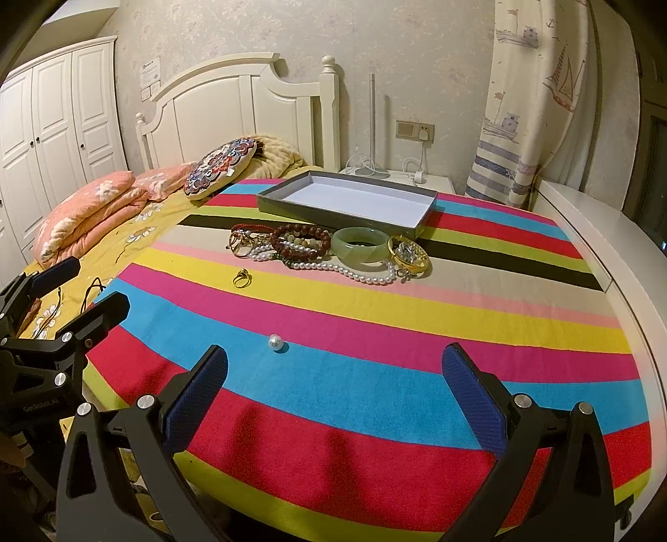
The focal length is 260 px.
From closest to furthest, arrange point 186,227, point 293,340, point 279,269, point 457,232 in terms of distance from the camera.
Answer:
point 293,340 → point 279,269 → point 457,232 → point 186,227

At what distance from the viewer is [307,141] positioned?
112.6 centimetres

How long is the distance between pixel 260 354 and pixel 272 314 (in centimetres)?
5.0

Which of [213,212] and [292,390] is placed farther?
[213,212]

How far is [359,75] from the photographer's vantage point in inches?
34.91

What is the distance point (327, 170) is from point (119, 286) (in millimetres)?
1072

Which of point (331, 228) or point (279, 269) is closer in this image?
point (279, 269)

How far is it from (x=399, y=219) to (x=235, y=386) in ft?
1.12

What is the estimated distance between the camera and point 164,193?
1.11 m

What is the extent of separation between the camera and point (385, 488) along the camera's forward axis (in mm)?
128

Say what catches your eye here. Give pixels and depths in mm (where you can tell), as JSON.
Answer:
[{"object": "loose pearl", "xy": [276, 343], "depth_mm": 224}, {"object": "single gold ring", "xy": [242, 277]}, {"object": "green jade bangle", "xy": [362, 244]}, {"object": "white floor", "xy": [342, 209]}, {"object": "pearl necklace", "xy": [354, 271]}]

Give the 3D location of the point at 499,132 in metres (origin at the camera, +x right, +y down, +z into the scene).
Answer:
(0.538, -0.473, 0.621)

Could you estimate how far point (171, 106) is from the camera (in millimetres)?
1135

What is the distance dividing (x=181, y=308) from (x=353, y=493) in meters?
0.27

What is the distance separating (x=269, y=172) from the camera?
3.326 feet

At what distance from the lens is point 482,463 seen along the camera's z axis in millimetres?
129

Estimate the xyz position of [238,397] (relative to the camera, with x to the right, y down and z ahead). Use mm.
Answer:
(-81, 101, 187)

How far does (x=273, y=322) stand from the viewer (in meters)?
0.25
